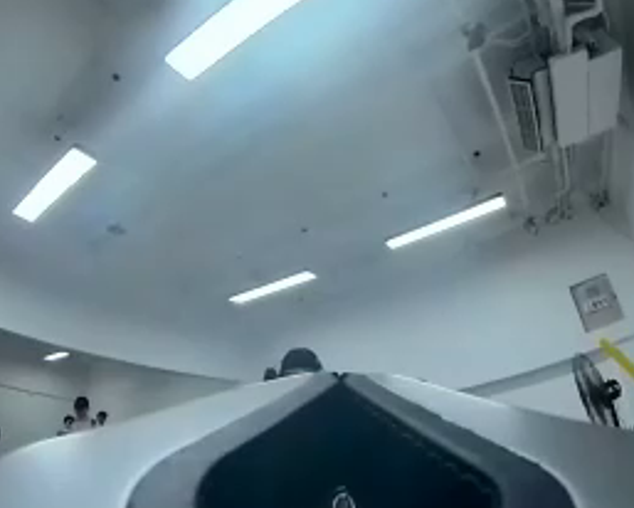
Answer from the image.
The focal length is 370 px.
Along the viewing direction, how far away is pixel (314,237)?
457cm

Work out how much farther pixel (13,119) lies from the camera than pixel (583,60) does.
95cm

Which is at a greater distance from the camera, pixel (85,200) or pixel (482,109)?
pixel (85,200)

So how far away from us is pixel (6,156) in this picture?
307cm

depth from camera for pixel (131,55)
242cm

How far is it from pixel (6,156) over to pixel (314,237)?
349cm

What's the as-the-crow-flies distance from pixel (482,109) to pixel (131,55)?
295cm

